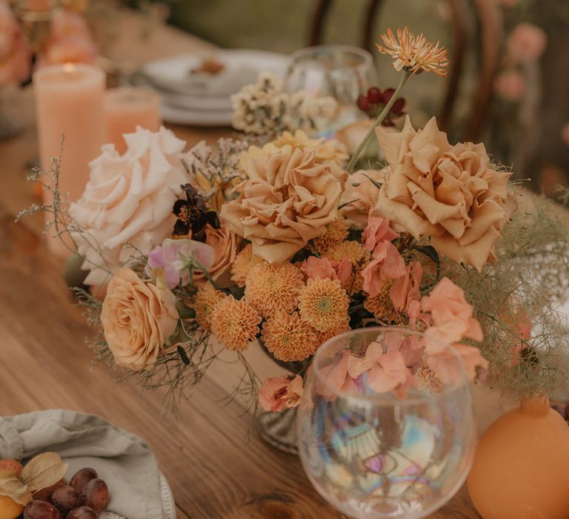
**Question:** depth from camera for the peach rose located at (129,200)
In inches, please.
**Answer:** about 38.2 inches

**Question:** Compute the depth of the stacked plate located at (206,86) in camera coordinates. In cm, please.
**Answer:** about 158.9 centimetres

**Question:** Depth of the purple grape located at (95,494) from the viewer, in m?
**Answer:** about 0.924 metres

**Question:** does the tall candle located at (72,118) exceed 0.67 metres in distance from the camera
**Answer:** yes

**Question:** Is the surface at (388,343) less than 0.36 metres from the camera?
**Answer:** no

